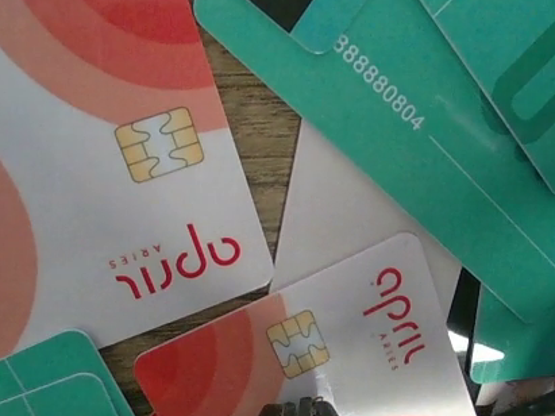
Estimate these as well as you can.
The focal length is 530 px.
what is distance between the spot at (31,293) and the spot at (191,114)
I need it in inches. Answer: 1.4 inches
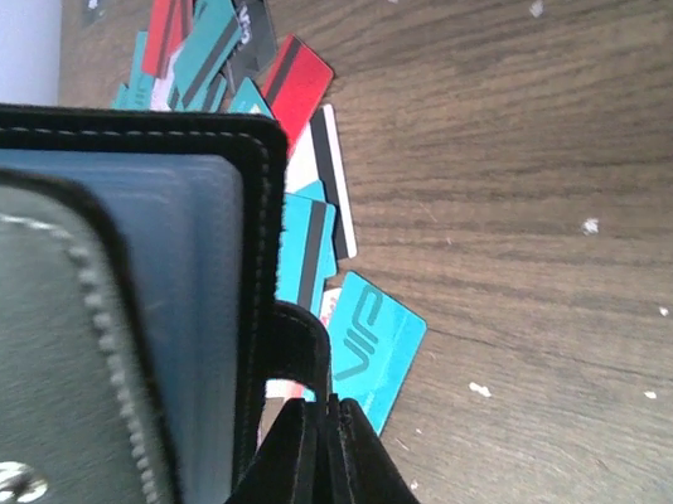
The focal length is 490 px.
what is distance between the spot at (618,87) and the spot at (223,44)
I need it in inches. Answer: 10.3 inches
